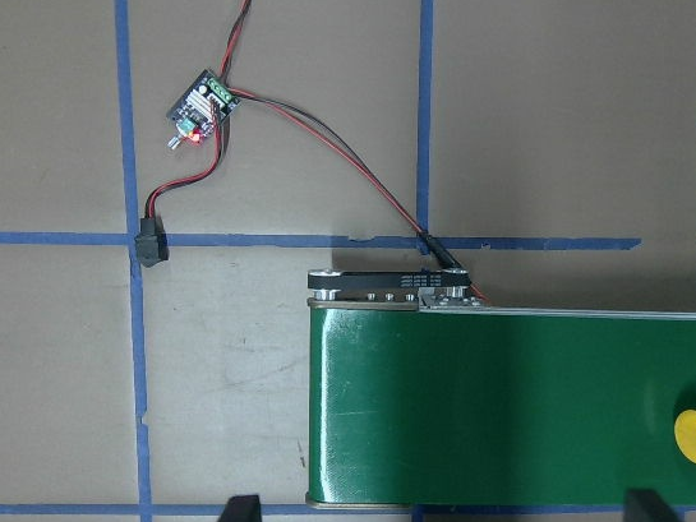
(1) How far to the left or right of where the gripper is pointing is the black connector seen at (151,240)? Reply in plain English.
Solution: The left/right displacement of the black connector seen at (151,240) relative to the tool tip is 20.7 cm left.
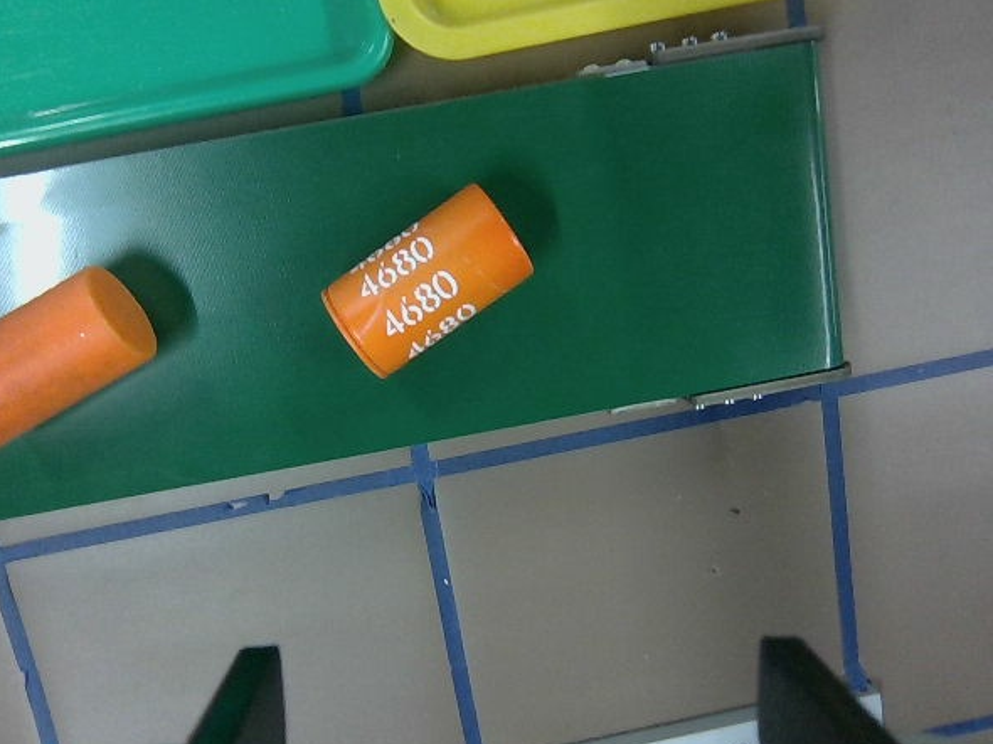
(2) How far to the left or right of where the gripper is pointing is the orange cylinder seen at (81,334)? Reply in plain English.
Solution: The left/right displacement of the orange cylinder seen at (81,334) relative to the tool tip is 16.8 cm left.
